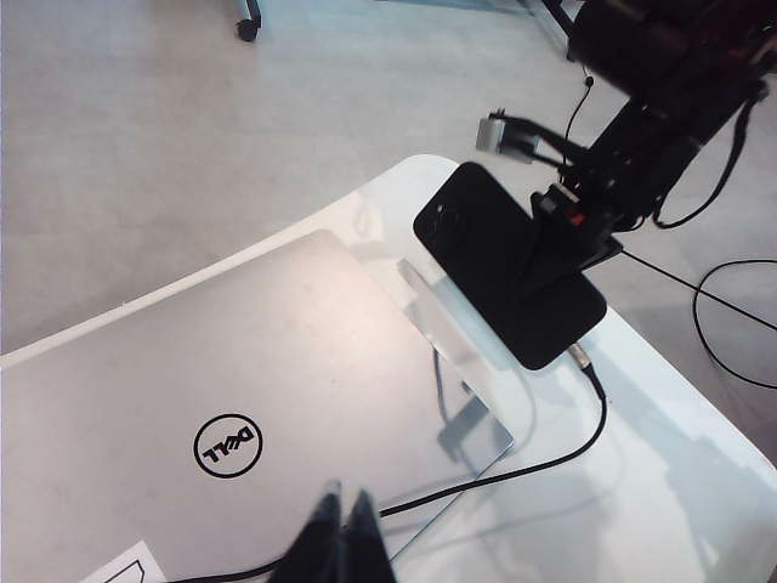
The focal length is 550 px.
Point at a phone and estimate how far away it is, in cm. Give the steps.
Location: (472, 237)
Edges: (443, 183), (575, 340)
Span in the image = sqrt((575 - 443)**2 + (340 - 183)**2) = 205 px
Physical span ~ 16.3 cm
Distance from the camera = focal length * physical span / span in the image = 550 * 16.3 / 205 = 43.7 cm
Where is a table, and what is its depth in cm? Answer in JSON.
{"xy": [654, 487], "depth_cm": 42.5}
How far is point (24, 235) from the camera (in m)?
1.157
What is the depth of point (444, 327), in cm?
45.8
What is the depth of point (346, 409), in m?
0.373
